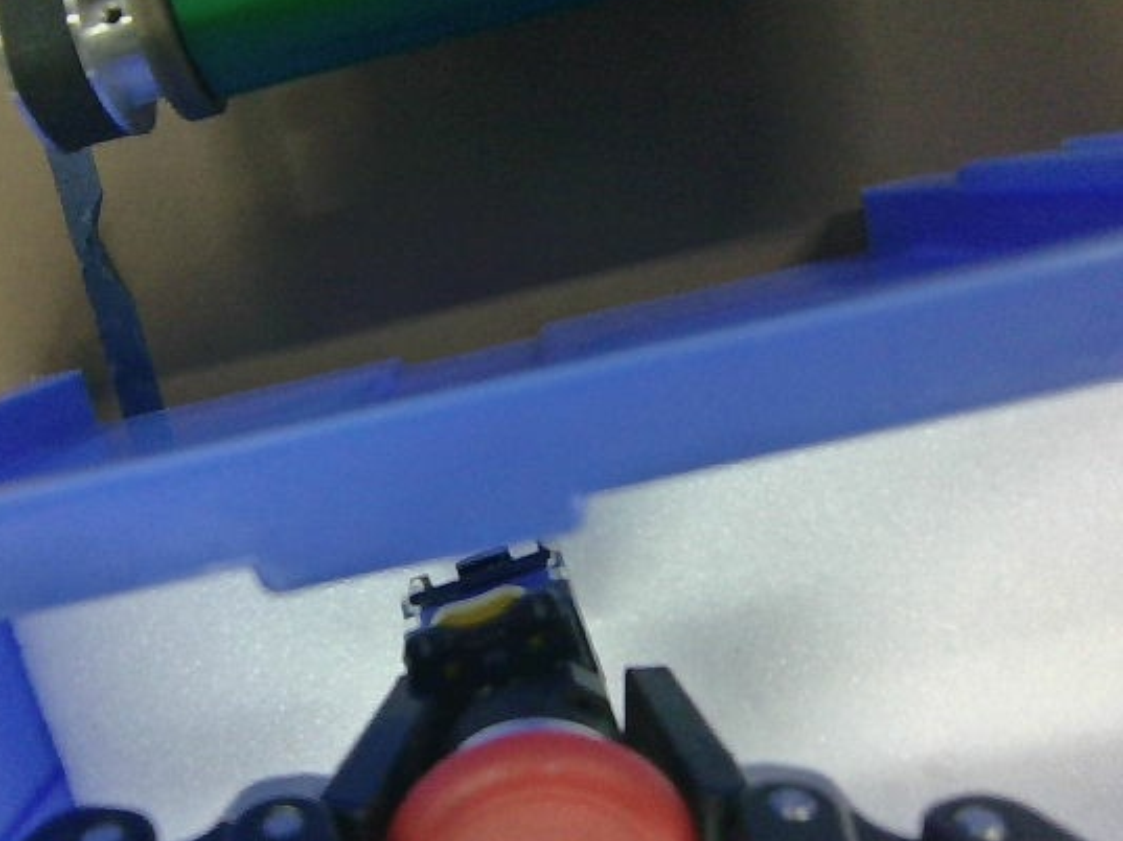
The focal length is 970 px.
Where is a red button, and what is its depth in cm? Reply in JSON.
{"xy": [540, 802], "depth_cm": 11.1}
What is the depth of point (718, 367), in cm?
8.2
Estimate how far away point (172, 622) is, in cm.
20.5
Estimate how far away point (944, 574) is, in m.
0.196
